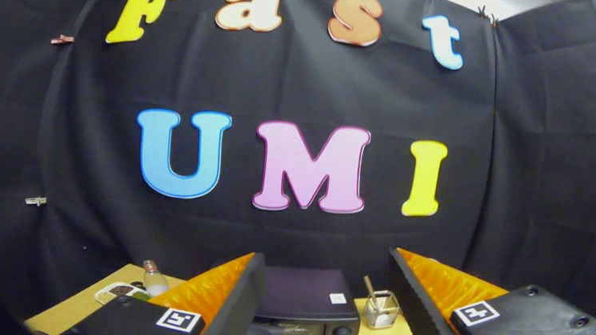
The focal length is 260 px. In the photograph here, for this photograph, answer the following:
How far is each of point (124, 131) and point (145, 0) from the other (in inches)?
27.43

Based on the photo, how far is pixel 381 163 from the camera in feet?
2.966

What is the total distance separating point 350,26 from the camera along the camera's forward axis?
891 mm

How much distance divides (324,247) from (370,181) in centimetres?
32.0

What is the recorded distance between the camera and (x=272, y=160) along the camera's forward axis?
0.872m

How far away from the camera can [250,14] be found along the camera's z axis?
33.69 inches

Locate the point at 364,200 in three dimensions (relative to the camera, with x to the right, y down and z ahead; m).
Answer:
(0.231, 0.136, 0.904)

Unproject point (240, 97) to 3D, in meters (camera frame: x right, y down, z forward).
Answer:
(-0.201, -0.270, 0.860)

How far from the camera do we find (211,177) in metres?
0.860

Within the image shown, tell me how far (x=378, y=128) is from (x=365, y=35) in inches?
17.40

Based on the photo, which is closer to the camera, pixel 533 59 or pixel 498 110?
pixel 533 59

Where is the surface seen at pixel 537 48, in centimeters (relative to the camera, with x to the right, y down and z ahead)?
(101.1, -56.2, 64.6)

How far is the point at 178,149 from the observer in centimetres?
84.7

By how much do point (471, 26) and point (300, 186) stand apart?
122.5 cm

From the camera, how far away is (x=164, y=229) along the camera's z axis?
0.853 m

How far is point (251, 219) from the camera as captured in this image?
877 millimetres

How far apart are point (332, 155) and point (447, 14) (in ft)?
3.265

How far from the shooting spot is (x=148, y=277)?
1.714 feet

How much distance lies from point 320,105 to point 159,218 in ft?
2.441
